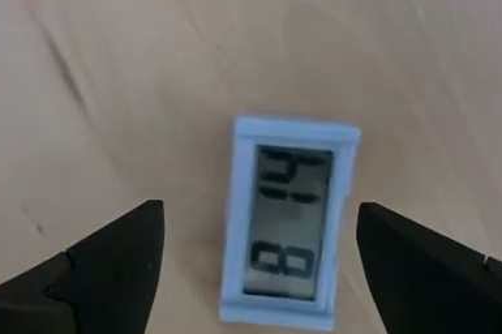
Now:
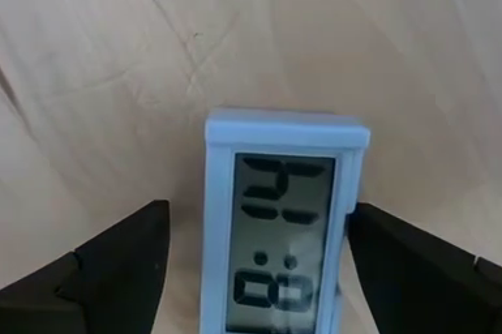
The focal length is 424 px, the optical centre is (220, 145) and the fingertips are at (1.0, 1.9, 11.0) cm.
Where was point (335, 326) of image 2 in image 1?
[332, 292]
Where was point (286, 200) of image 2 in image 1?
[294, 184]
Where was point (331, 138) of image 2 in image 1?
[330, 135]
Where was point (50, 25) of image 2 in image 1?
[114, 45]
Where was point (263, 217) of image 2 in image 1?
[276, 197]
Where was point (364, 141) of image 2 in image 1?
[356, 138]
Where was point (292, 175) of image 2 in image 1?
[300, 164]
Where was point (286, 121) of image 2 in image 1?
[295, 122]
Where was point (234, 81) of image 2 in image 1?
[254, 89]
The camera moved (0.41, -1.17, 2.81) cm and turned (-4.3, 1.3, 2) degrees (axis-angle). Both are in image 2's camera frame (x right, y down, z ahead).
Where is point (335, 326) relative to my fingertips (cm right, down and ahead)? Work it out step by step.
Same point in image 1: (332, 292)
Lens distortion: small
Without the rotation = (332, 292) rotated by (4.3, -1.3, -2) degrees = (324, 253)
Disparity in y = 253 - 326 = -73 px
Pixels from centre = 253 - 145 = 108 px
Depth = (focal length * move down - pixels from centre * move ahead) / disparity = (424 * (-1.17) - 108 * 2.81) / (-73) = (-496.08 - 303.48) / (-73) = -799.56 / (-73) = 11.0 cm
Right of the camera = (x - centre x) * depth / focal length = (335 - 220) * 11.0 / 424 = 3.0 cm
Down from the camera = (y - centre y) * depth / focal length = (326 - 145) * 11.0 / 424 = 4.7 cm
Offset = (right, down, depth) - fingertips = (3.0, 4.7, 11.0) - (1.0, 1.9, 11.0) = (2.0, 2.8, 0.0) cm
If I closed now, would that point be between the fingertips? no
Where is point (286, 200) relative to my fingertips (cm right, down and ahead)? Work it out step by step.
Same point in image 1: (294, 184)
Lens distortion: small
Without the rotation = (294, 184) rotated by (4.3, -1.3, -2) degrees = (285, 150)
Disparity in y = 150 - 200 = -50 px
Pixels from centre = 150 - 145 = 5 px
Depth = (focal length * move down - pixels from centre * move ahead) / disparity = (424 * (-1.17) - 5 * 2.81) / (-50) = (-496.08 - 14.05) / (-50) = -510.13 / (-50) = 10.2 cm
Right of the camera = (x - centre x) * depth / focal length = (286 - 220) * 10.2 / 424 = 1.6 cm
Down from the camera = (y - centre y) * depth / focal length = (200 - 145) * 10.2 / 424 = 1.3 cm
Offset = (right, down, depth) - fingertips = (1.6, 1.3, 10.2) - (1.0, 1.9, 11.0) = (0.6, -0.6, -0.8) cm
If I closed now, would that point be between the fingertips? yes
